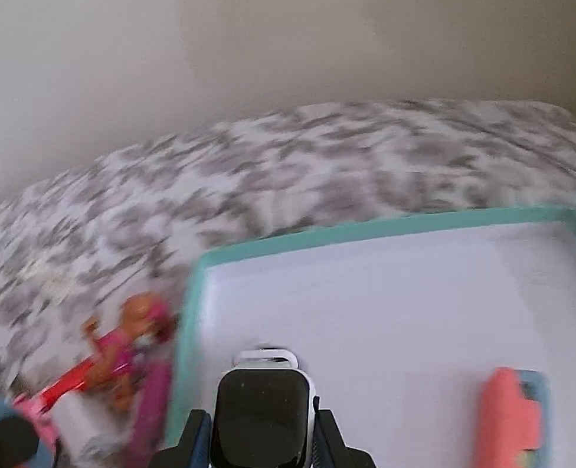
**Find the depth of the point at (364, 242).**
25 cm

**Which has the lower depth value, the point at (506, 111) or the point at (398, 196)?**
The point at (398, 196)

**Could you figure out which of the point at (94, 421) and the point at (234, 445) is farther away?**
The point at (94, 421)

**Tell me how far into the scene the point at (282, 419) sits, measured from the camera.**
9 cm

